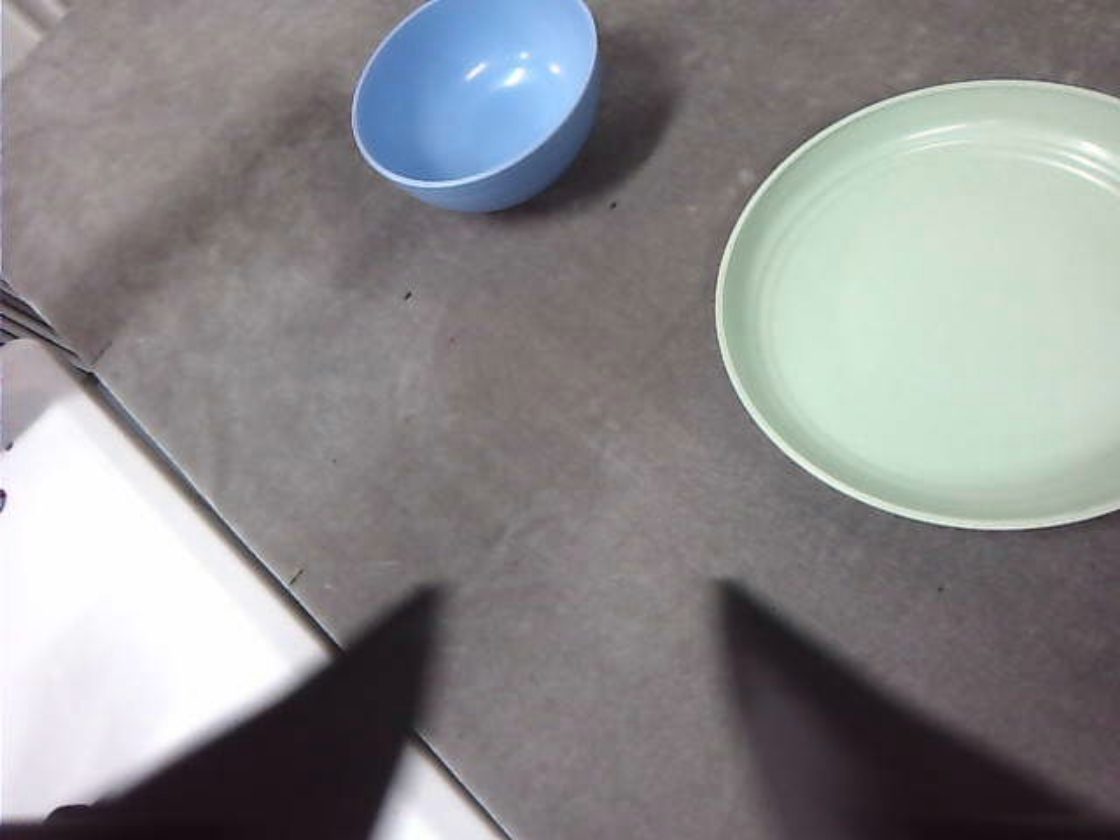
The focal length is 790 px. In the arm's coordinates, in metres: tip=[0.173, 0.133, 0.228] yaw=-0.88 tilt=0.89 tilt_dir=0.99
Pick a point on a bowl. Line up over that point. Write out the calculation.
Bowl: at (478, 100)
Where the gripper would land: (760, 733)
Error right in the image ~ -0.125 m
Error up in the image ~ 0.346 m
Image right, in the arm's axes = (cos(yaw), sin(yaw)) = (cos(-0.88), sin(-0.88)) = (0.637, -0.771)
Image up, in the arm's axes = (-sin(yaw), cos(yaw)) = (0.771, 0.637)
Move = error right * image right + error up * image up = -0.125 * (0.637, -0.771) + 0.346 * (0.771, 0.637) = (0.187, 0.317) m
Goal = tip + move = (0.173, 0.133) + (0.187, 0.317) = (0.360, 0.450) m
Distance to move = sqrt(0.187**2 + 0.317**2) = 0.368 m
Lined up to begin with (within 0.02 m)? 0.368 >= 0.02, so no
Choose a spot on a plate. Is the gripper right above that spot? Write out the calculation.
Plate: at (937, 298)
Where the gripper would land: (760, 733)
Error right in the image ~ 0.092 m
Error up in the image ~ 0.171 m
Image right, in the arm's axes = (cos(yaw), sin(yaw)) = (cos(-0.88), sin(-0.88)) = (0.637, -0.771)
Image up, in the arm's axes = (-sin(yaw), cos(yaw)) = (0.771, 0.637)
Move = error right * image right + error up * image up = 0.092 * (0.637, -0.771) + 0.171 * (0.771, 0.637) = (0.190, 0.038) m
Goal = tip + move = (0.173, 0.133) + (0.190, 0.038) = (0.363, 0.171) m
Distance to move = sqrt(0.190**2 + 0.038**2) = 0.194 m
Lined up (within 0.02 m)? 0.194 >= 0.02, so no
